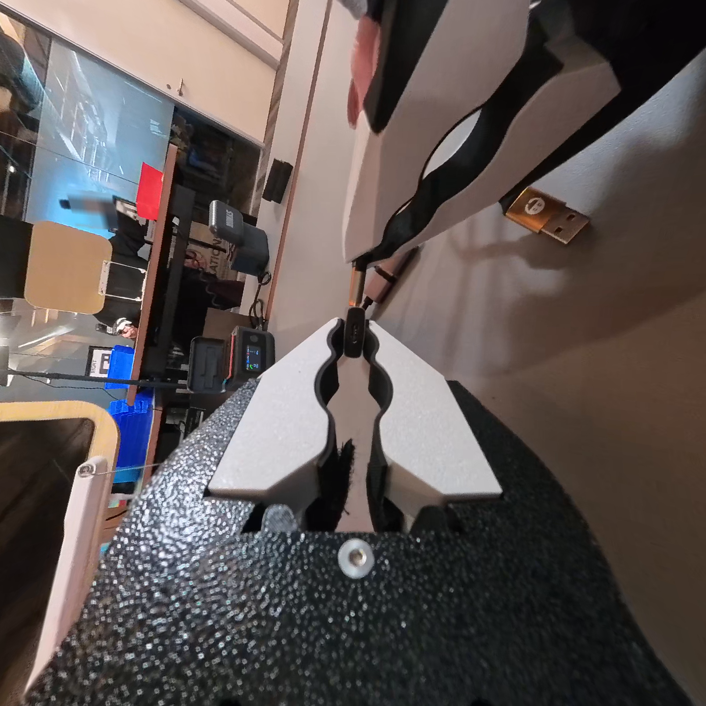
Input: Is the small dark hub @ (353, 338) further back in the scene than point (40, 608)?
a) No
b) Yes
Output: a
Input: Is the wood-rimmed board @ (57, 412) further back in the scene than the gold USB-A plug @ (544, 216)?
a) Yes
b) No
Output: a
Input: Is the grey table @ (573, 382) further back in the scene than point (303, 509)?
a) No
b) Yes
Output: b
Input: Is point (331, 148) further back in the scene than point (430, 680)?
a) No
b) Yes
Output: b
